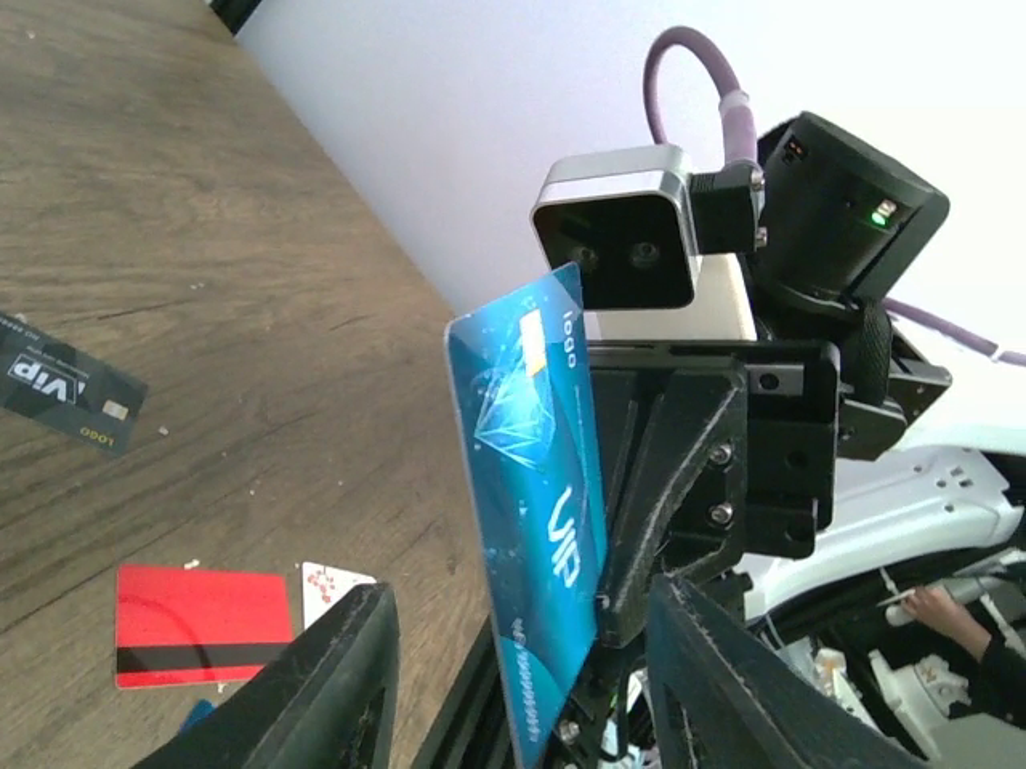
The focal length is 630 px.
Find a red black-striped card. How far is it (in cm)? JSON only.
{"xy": [201, 622], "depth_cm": 29.3}
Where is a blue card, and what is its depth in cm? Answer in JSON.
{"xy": [537, 529], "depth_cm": 11.5}
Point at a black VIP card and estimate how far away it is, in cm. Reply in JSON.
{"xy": [64, 393], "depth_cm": 30.7}
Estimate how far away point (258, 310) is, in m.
0.465
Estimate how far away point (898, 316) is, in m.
0.320
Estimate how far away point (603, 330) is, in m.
0.217
